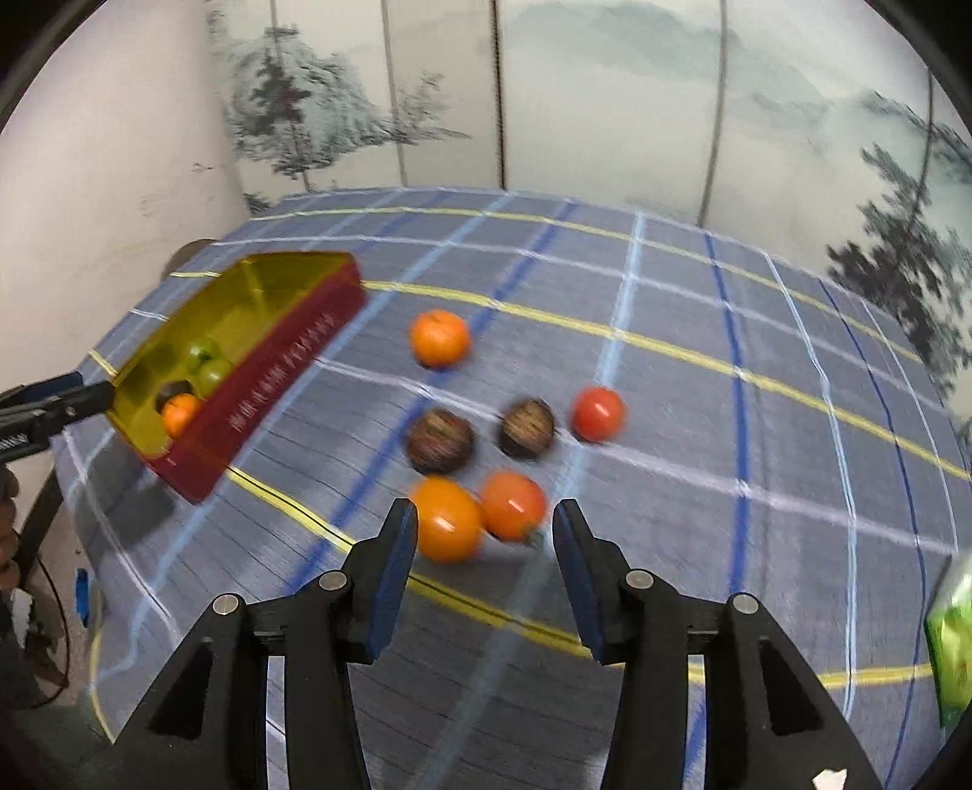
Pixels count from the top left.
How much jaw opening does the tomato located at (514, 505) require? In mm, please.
32 mm

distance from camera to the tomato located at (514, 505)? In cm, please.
16.0 cm

